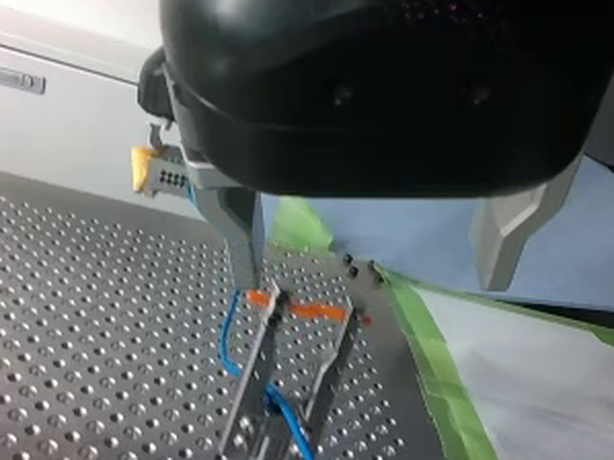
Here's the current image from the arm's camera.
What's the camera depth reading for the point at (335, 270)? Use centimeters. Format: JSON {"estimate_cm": 65}
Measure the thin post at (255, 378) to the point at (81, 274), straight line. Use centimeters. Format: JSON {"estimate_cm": 33}
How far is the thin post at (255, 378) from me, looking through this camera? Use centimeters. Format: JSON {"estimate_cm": 20}
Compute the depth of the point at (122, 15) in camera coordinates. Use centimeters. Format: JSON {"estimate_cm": 116}
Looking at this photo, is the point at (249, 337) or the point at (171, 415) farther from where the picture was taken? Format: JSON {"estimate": "point at (249, 337)"}
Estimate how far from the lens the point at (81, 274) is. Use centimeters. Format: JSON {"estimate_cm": 49}
